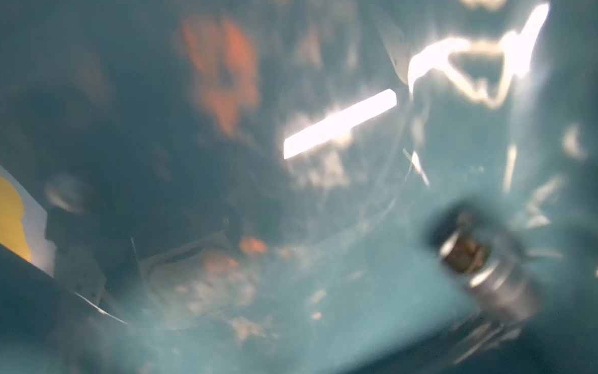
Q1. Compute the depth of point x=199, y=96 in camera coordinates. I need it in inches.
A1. 1.9 in

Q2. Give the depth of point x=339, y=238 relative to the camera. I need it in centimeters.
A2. 7.1 cm

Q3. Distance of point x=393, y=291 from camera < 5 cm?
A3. Nope

